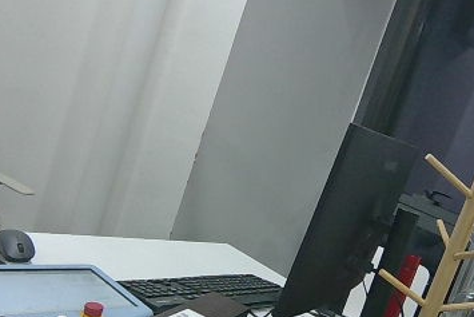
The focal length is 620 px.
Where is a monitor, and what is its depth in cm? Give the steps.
Position in the image: (354, 213)
Opposite edges: (315, 309), (386, 136)
Span in pixels = sqrt((386 - 315)^2 + (309 - 136)^2) = 187 px
Real span: about 32.2 cm
Depth = focal length * real span / span in pixels = 620 * 32.2 / 187 = 106.8 cm
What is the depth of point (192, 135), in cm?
243.4
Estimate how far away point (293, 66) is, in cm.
269.6
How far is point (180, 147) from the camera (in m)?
2.462
